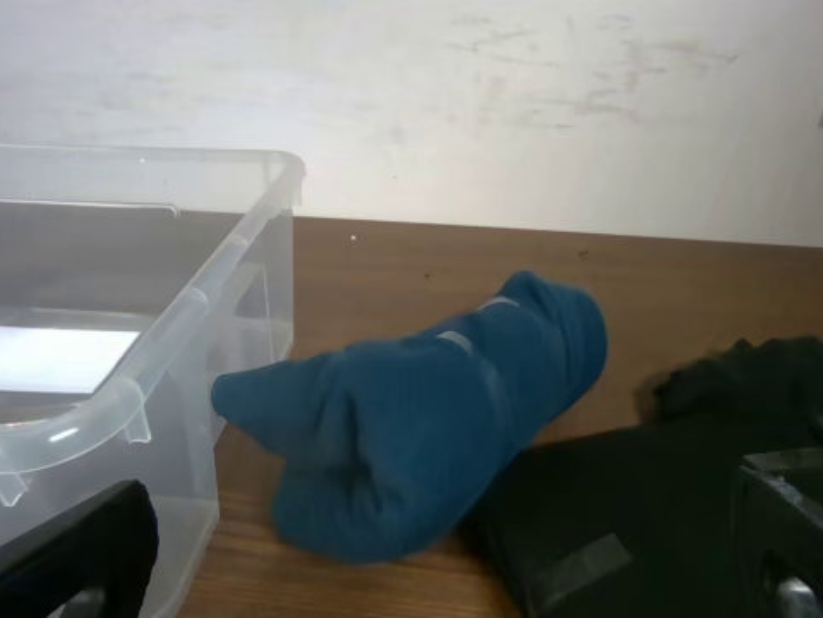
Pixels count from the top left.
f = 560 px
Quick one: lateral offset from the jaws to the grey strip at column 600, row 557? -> Right by 0.071 m.
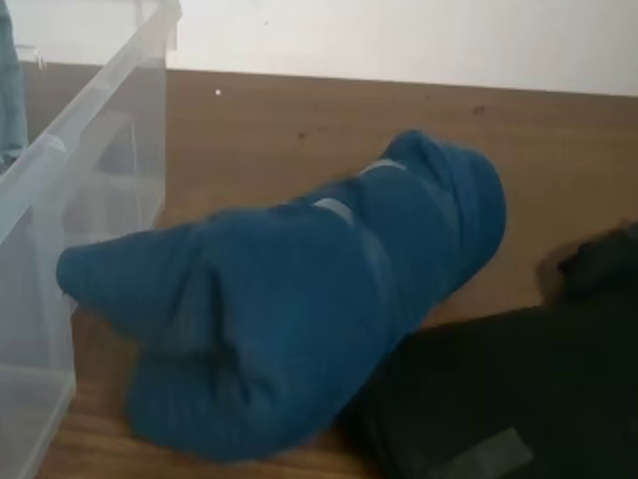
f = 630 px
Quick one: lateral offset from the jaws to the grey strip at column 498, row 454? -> Right by 0.070 m.
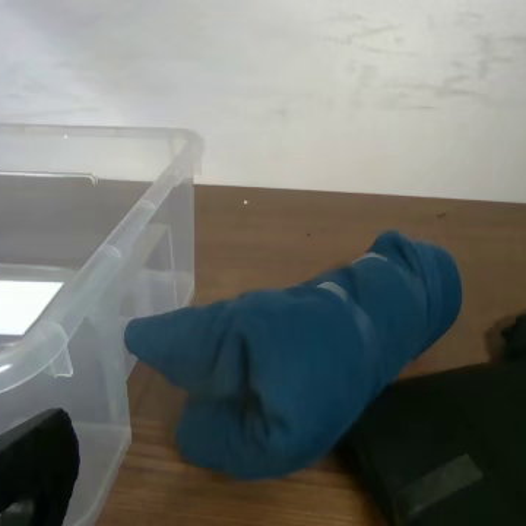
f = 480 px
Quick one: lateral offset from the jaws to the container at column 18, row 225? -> Left by 0.259 m.
